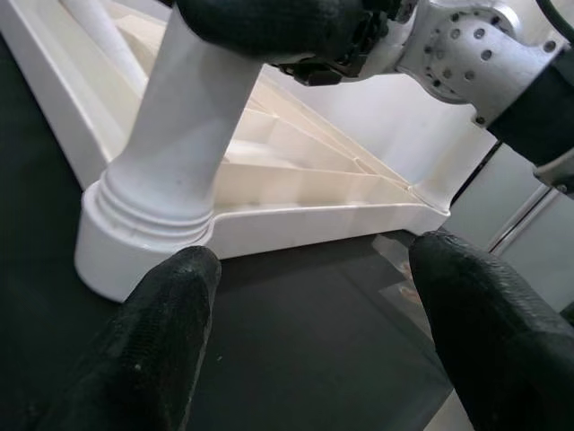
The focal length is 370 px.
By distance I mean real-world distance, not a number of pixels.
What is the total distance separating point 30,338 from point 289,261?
0.656 ft

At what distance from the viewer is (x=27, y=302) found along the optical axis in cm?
17.5

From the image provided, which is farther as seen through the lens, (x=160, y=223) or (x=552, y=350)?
(x=160, y=223)

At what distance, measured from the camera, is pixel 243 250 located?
0.28 m

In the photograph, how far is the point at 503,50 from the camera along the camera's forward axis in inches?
8.17

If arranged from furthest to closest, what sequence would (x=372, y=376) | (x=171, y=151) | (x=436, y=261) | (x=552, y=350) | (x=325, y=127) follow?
(x=325, y=127) > (x=372, y=376) > (x=171, y=151) > (x=436, y=261) > (x=552, y=350)

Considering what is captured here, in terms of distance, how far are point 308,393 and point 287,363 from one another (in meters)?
0.02

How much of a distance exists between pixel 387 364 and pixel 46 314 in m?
0.23

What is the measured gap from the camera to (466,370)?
0.07 m

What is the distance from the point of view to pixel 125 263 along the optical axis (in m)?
0.19

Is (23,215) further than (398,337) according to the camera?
No

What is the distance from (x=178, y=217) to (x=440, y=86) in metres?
0.18

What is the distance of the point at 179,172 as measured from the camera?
18.1cm

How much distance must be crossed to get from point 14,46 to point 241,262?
0.932ft

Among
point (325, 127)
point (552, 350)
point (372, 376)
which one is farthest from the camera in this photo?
point (325, 127)

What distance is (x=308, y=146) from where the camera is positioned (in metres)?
0.49

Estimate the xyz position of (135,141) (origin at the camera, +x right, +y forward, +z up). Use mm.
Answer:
(-75, 177, 36)

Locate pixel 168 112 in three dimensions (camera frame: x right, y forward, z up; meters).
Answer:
(-0.054, 0.163, 0.046)

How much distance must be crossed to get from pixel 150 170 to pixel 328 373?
172 millimetres

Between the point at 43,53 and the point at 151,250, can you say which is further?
the point at 43,53

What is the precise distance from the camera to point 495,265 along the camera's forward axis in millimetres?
74

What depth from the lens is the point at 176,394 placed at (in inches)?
2.64

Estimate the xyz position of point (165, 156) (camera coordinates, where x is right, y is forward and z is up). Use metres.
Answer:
(-0.060, 0.175, 0.028)
